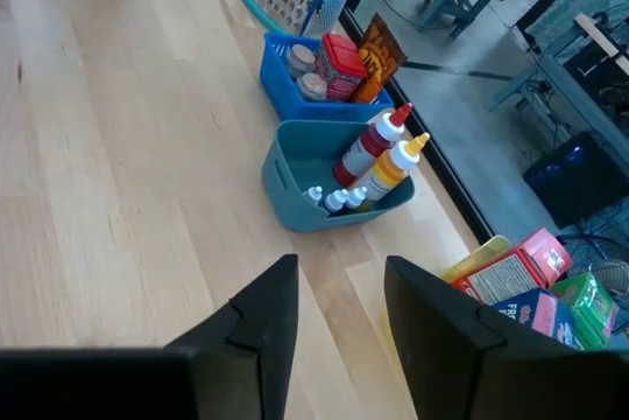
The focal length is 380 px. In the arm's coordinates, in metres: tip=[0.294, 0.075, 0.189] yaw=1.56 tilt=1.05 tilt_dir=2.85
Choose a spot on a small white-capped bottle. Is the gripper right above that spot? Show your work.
Small white-capped bottle: at (337, 197)
Spot straight below the gripper: (194, 394)
Gap right in the picture ≈ 0.099 m
Gap up in the picture ≈ 0.179 m
Picture right, in the arm's axes = (cos(yaw), sin(yaw)) = (cos(1.56), sin(1.56)) = (0.011, 1.000)
Picture up, in the arm's axes = (-sin(yaw), cos(yaw)) = (-1.000, 0.011)
Move = gap right × picture right + gap up × picture up = 0.099 × (0.011, 1.000) + 0.179 × (-1.000, 0.011) = (-0.178, 0.101) m
Goal = tip + move = (0.294, 0.075) + (-0.178, 0.101) = (0.116, 0.176) m
Distance to move = √((-0.178)² + 0.101²) = 0.205 m
Lined up (within 0.02 m)? 0.205 ≥ 0.02, so no
